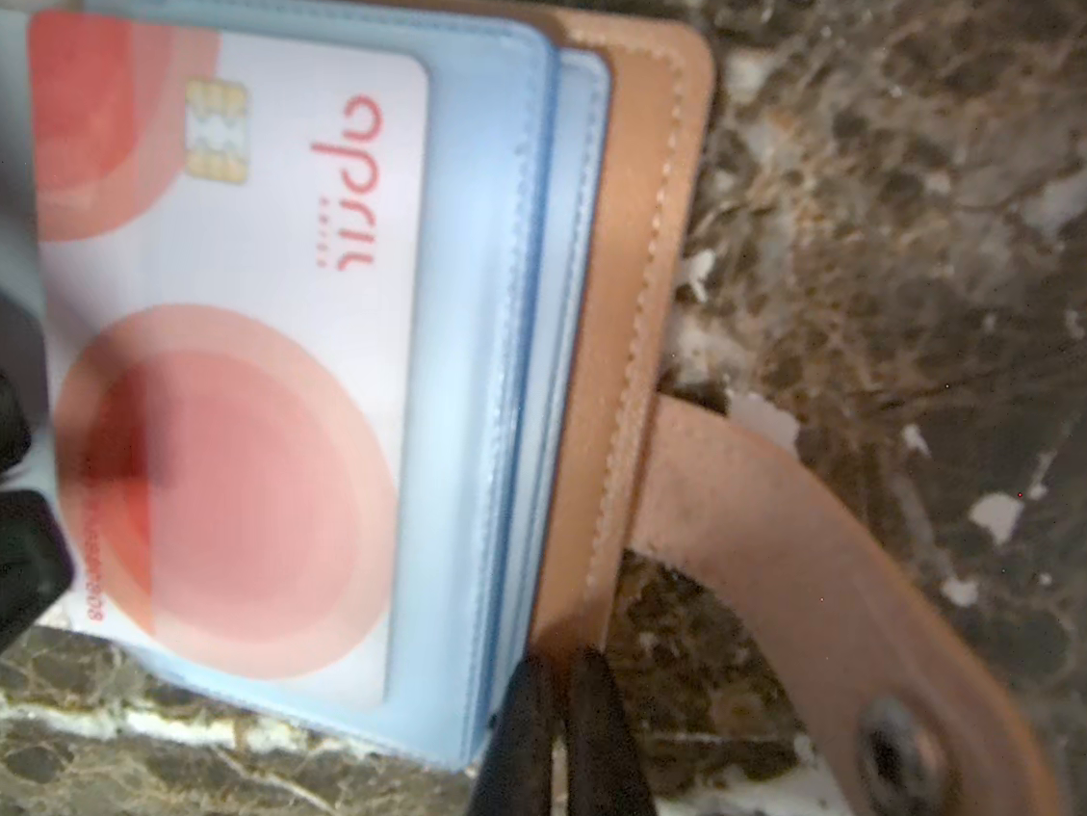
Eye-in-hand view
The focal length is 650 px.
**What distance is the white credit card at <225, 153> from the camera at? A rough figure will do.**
Depth: 0.08 meters.

